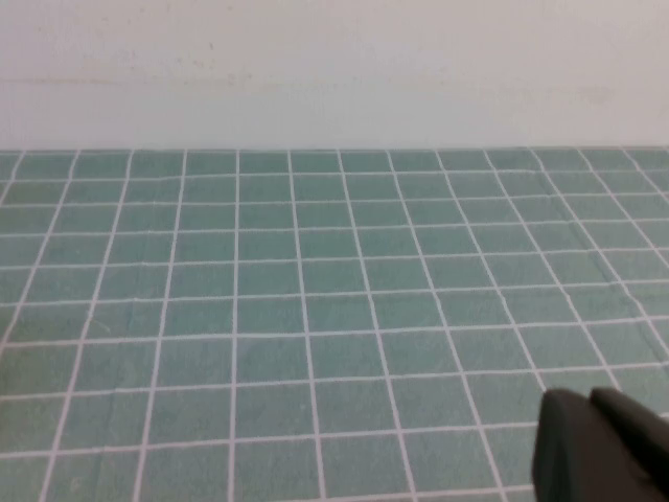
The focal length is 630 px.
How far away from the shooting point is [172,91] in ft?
1.70

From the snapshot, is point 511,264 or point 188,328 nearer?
point 188,328

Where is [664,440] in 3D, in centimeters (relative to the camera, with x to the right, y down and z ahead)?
(4.9, 2.6, 9.1)

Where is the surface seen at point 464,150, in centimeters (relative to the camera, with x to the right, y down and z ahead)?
(12.6, -9.9, 57.6)

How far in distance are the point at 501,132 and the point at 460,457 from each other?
33.5cm

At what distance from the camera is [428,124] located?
55.9 centimetres

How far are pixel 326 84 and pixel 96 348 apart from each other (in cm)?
28.4

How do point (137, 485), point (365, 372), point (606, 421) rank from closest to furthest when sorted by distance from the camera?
point (606, 421) < point (137, 485) < point (365, 372)

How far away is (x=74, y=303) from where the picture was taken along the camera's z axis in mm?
399

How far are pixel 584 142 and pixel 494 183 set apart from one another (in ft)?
0.39

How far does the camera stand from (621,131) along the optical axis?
58.6cm

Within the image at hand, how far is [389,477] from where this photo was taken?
0.32m

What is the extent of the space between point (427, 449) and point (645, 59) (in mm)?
404

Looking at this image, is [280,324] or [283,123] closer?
[280,324]

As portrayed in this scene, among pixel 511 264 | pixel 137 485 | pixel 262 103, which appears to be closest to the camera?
pixel 137 485

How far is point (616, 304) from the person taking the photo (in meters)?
0.43

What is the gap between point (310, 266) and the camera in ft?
1.45

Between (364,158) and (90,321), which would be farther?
(364,158)

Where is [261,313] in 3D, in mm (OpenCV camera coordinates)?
(-41, 35, 403)

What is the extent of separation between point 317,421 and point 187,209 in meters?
0.21

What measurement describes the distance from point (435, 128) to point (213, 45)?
20.2 cm

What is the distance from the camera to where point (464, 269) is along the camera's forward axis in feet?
1.47

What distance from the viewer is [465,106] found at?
1.805ft
